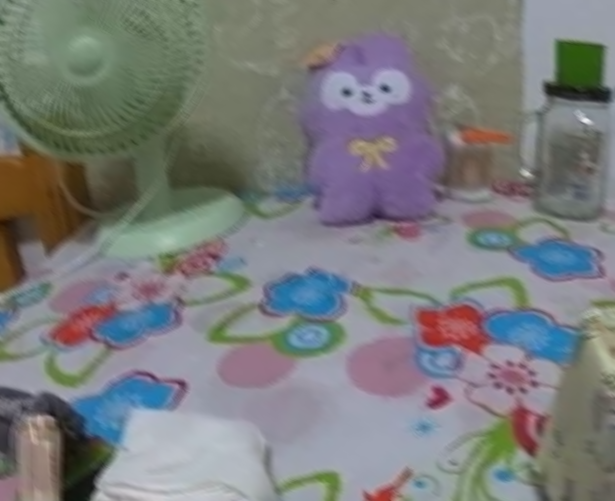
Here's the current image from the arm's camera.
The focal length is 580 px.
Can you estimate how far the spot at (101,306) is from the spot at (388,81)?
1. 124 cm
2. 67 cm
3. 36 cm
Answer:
3. 36 cm
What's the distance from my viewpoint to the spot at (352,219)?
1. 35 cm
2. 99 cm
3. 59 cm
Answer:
3. 59 cm
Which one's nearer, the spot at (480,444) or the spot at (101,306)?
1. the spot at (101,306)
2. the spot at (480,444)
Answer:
2. the spot at (480,444)
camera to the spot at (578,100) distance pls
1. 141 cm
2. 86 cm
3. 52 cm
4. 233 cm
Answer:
3. 52 cm
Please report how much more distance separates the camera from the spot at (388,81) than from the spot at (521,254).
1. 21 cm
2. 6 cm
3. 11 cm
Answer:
3. 11 cm
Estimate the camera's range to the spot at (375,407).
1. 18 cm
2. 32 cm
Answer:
2. 32 cm
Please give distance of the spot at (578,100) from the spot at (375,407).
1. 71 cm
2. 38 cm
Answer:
2. 38 cm
